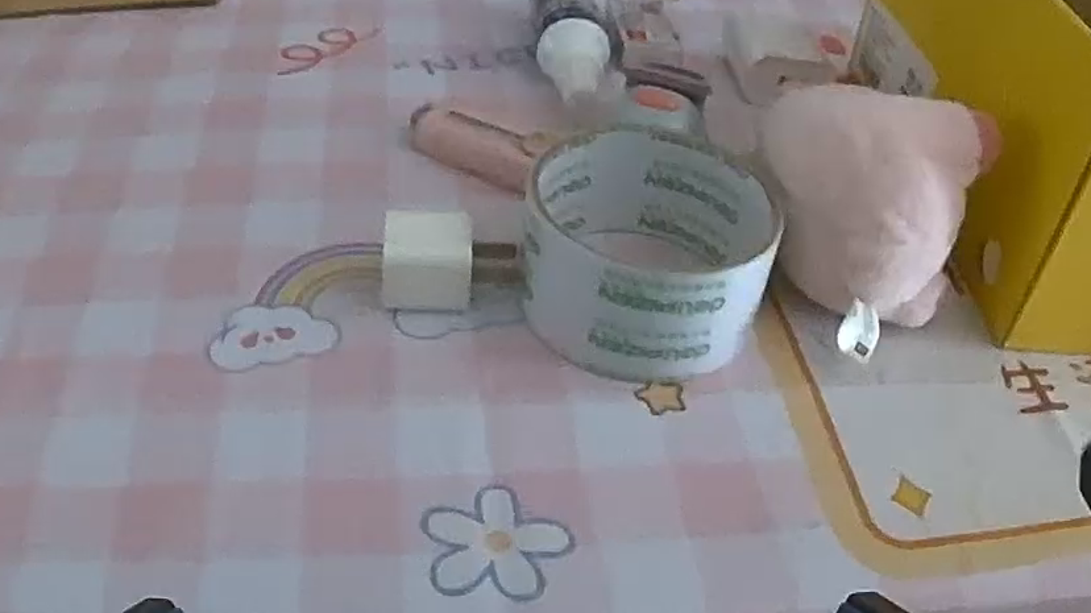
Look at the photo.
If an object at the centre and the pink plush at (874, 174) were listed from right to left, would the pink plush be listed before or after the centre object?
1. before 2. after

1.

In a pixel editor, which arrow, left or right, would you hold to drag a marker placed on the tape over to the pink plush?
1. right 2. left

1.

